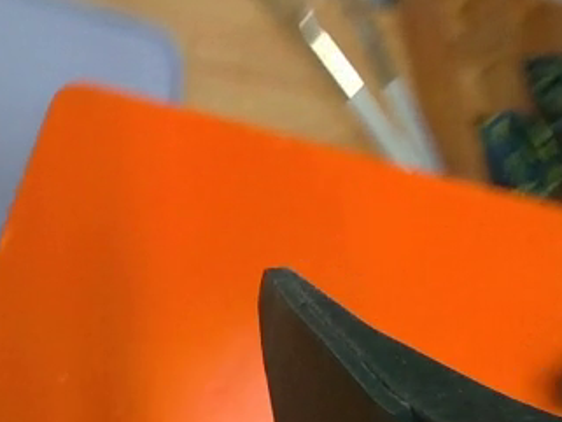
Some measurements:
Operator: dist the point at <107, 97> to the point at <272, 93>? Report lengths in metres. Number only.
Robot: 0.310
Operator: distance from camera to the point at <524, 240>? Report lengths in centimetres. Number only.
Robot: 38.1
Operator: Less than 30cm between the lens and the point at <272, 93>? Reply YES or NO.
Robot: NO
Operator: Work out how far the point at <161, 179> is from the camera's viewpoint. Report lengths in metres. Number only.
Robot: 0.361
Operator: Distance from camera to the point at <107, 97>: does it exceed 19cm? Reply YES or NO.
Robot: YES
